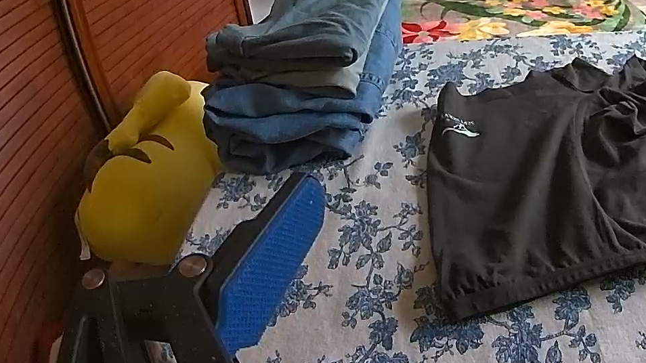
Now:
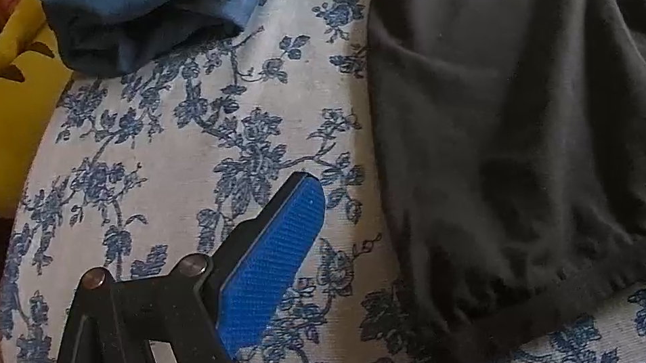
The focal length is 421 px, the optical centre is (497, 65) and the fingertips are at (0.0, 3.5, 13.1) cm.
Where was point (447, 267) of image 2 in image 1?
[457, 270]
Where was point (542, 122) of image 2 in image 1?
[516, 210]
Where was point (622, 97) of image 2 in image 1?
[568, 197]
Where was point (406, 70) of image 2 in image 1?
[448, 184]
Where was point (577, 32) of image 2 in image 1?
[550, 160]
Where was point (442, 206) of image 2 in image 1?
[459, 246]
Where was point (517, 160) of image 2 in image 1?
[501, 228]
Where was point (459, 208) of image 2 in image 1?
[467, 248]
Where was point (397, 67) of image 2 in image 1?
[443, 182]
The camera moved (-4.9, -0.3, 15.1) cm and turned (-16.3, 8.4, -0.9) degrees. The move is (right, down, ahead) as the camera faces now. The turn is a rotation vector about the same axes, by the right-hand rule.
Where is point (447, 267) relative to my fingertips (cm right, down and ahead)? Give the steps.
Match in image 1: (457, 270)
Lens distortion: too large to triangulate
Depth ≈ 11.5 cm
Right of the camera ≈ -1.5 cm
Down from the camera ≈ 6.0 cm
From the fingertips = (right, down, depth) - fingertips = (-1.5, 6.0, 11.5) - (0.0, 3.5, 13.1) = (-1.5, 2.5, -1.6) cm
Between the fingers? no
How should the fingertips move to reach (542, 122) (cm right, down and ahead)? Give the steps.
Match in image 1: (516, 210)
Lens distortion: small
Without the rotation = (516, 210) rotated by (16.3, -8.4, 0.9) degrees = (453, 85)
Disparity in x = 453 - 542 = -89 px
Pixels from centre = 453 - 497 = -44 px
Depth = (focal length · move right - pixels from centre · move ahead) / disparity = (421 · (-4.9) - (-44) · 15.1) / (-89) = (-2062.9 - (-664.4)) / (-89) = -1398.5 / (-89) = 15.7 cm
Right of the camera = (x - centre x) · depth / focal length = (542 - 497) · 15.7 / 421 = 1.7 cm
Down from the camera = (y - centre y) · depth / focal length = (122 - 65) · 15.7 / 421 = 2.1 cm
From the fingertips = (right, down, depth) - fingertips = (1.7, 2.1, 15.7) - (0.0, 3.5, 13.1) = (1.7, -1.4, 2.6) cm
Between the fingers? no
